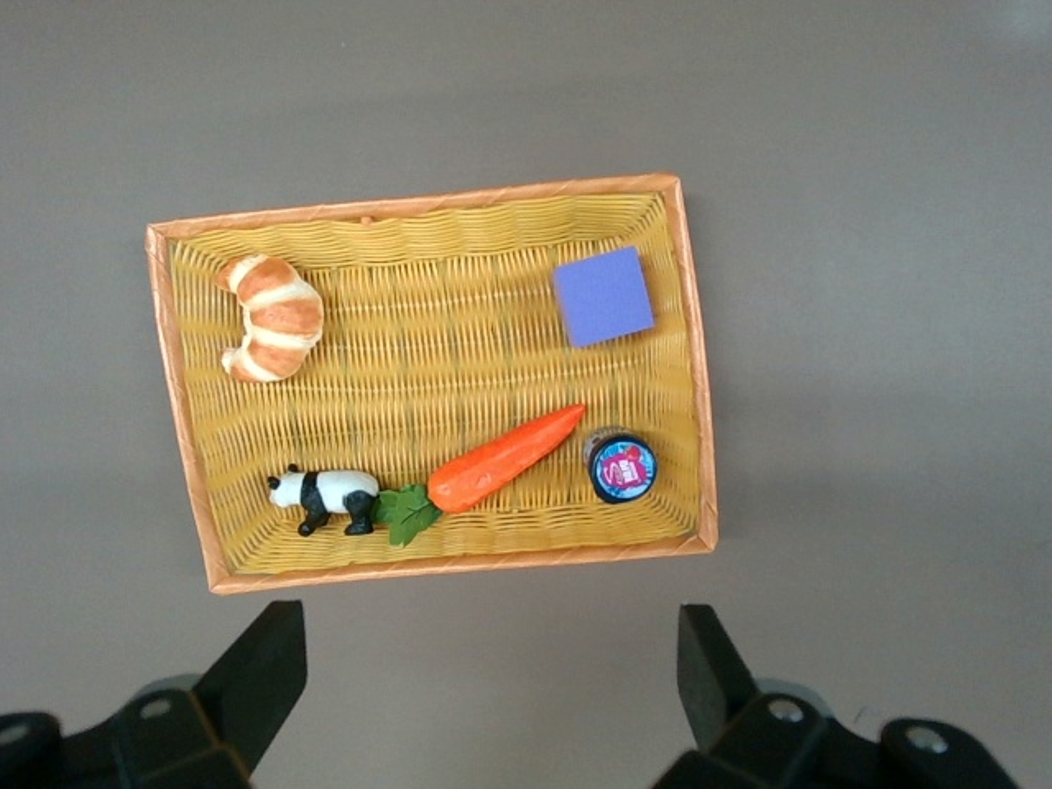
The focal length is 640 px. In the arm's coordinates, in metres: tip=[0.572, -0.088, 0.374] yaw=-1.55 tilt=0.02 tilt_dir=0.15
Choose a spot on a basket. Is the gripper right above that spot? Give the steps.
Basket: pixel (444, 352)
Going straight down, the gripper lands at: (520, 452)
Offset right in the picture ≈ -0.061 m
Offset up in the picture ≈ 0.080 m
Picture right, in the arm's axes = (cos(yaw), sin(yaw)) = (cos(-1.55), sin(-1.55)) = (0.021, -1.000)
Picture up, in the arm's axes = (-sin(yaw), cos(yaw)) = (1.000, 0.021)
Move = offset right × picture right + offset up × picture up = -0.061 × (0.021, -1.000) + 0.080 × (1.000, 0.021) = (0.079, 0.063) m
Goal = tip + move = (0.572, -0.088) + (0.079, 0.063) = (0.651, -0.025) m
Distance to move = √(0.079² + 0.063²) = 0.101 m
Lined up (within 0.02 m)? 0.101 ≥ 0.02, so no
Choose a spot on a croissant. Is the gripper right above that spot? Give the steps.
Croissant: pixel (283, 304)
Going straight down, the gripper lands at: (520, 452)
Offset right in the picture ≈ -0.176 m
Offset up in the picture ≈ 0.118 m
Picture right, in the arm's axes = (cos(yaw), sin(yaw)) = (cos(-1.55), sin(-1.55)) = (0.021, -1.000)
Picture up, in the arm's axes = (-sin(yaw), cos(yaw)) = (1.000, 0.021)
Move = offset right × picture right + offset up × picture up = -0.176 × (0.021, -1.000) + 0.118 × (1.000, 0.021) = (0.114, 0.178) m
Goal = tip + move = (0.572, -0.088) + (0.114, 0.178) = (0.686, 0.090) m
Distance to move = √(0.114² + 0.178²) = 0.211 m
Lined up (within 0.02 m)? 0.211 ≥ 0.02, so no
